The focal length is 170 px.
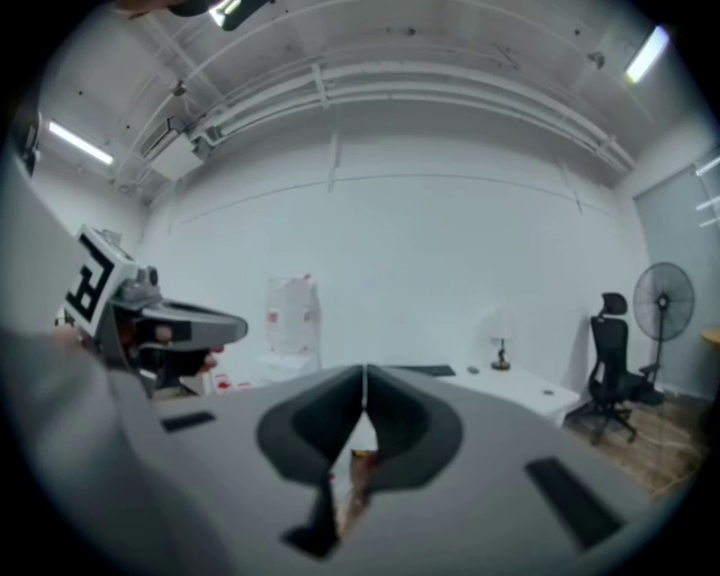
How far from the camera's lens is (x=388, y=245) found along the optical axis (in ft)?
3.66

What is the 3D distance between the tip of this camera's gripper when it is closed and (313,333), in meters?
1.10

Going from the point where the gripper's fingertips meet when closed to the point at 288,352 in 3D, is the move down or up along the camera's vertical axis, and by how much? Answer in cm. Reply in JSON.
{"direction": "down", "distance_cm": 35.7}

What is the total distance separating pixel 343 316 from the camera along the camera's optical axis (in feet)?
3.62

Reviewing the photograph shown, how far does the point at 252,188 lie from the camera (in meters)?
1.40

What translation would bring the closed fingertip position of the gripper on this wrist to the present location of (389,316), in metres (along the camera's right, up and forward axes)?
(0.175, -0.157, 0.953)

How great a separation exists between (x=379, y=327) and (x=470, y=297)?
0.63 metres

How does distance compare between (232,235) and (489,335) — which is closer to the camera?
(489,335)

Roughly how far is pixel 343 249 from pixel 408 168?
837 millimetres

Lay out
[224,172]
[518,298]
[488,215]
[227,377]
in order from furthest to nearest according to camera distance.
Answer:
[224,172]
[227,377]
[488,215]
[518,298]

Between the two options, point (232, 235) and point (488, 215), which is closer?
point (488, 215)

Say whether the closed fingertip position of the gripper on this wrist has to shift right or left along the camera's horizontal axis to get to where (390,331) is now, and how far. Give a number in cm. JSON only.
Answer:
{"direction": "right", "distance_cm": 18.2}

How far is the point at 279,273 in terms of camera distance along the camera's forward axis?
1.22 metres

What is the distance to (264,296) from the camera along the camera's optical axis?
1.22 m

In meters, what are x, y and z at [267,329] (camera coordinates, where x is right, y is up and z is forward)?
(-0.578, -0.273, 0.921)

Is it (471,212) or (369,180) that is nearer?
(471,212)

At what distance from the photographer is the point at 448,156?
1.14 m

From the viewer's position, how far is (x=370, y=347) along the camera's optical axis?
41.49 inches

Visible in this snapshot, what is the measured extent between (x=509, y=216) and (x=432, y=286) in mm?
844

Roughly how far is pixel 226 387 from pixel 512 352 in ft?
6.94

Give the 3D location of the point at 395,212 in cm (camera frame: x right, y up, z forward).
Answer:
(22.6, 50.7, 113.5)

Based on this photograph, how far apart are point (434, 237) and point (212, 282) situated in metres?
2.02

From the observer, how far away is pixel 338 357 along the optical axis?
1076mm

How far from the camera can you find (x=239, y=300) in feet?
4.14

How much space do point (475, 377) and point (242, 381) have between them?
1.72 meters

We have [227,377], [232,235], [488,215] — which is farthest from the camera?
[232,235]

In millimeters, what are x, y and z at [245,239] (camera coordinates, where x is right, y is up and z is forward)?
(-1062, 404, 1326)
